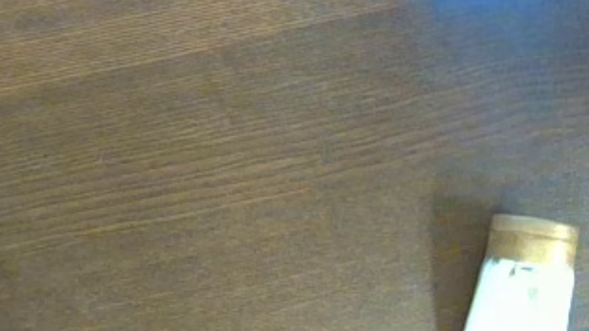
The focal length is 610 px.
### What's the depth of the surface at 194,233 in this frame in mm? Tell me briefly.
Roughly 384 mm from the viewpoint.

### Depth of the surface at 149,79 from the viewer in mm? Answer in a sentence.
I'd say 393 mm.

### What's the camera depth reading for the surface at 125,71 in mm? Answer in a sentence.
I'd say 390 mm.

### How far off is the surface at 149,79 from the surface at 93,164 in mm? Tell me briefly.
Best guess: 67 mm.

